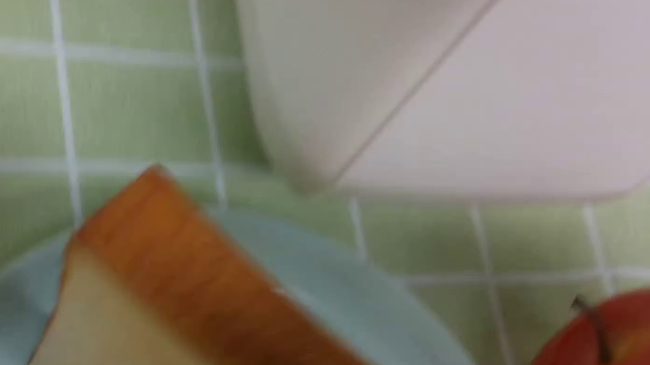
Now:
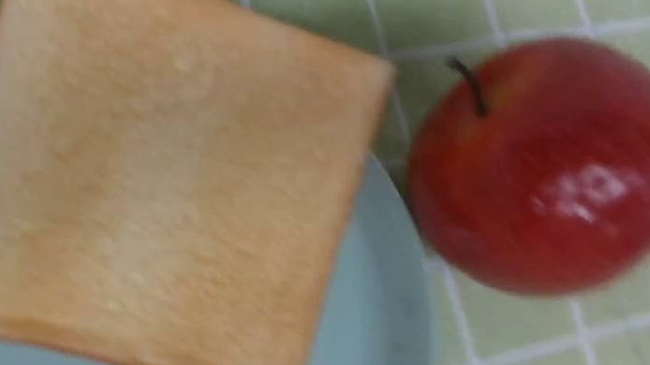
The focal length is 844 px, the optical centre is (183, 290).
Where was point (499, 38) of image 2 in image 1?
[604, 274]
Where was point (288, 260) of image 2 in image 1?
out of view
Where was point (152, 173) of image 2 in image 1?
out of view
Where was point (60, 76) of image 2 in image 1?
hidden
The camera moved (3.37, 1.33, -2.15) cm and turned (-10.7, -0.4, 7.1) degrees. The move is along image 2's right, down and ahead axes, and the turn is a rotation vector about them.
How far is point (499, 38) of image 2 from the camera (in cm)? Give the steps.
Same point in image 1: (604, 274)
Lens distortion: small
With the camera's turn undone = (604, 274) rotated by (10.7, 0.4, -7.1) degrees = (608, 59)
Disparity in x = 608 - 499 = 109 px
Pixels from centre = 608 - 183 = 425 px
Depth = (focal length * move right - pixels from centre * move ahead) / disparity = (844 * 3.37 - 425 * (-2.15)) / 109 = (2844.28 - (-913.75)) / 109 = 3758.03 / 109 = 34.5 cm
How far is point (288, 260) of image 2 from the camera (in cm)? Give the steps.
Same point in image 1: out of view, so can't triangulate
Depth by eye: about 24.3 cm
